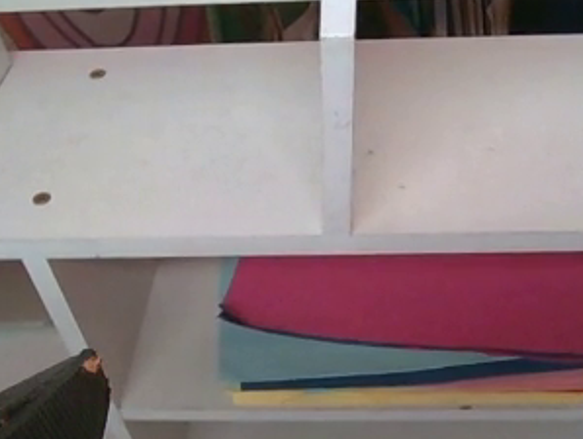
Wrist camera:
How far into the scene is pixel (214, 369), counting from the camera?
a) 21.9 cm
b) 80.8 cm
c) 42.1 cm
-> c) 42.1 cm
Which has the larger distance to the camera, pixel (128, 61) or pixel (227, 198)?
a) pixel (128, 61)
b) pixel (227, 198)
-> a) pixel (128, 61)
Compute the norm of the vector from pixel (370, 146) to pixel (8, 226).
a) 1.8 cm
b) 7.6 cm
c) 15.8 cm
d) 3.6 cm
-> c) 15.8 cm
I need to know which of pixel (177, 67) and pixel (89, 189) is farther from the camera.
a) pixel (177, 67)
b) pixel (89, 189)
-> a) pixel (177, 67)
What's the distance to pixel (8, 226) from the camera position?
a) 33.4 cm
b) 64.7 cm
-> a) 33.4 cm
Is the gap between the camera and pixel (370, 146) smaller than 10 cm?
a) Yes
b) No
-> b) No
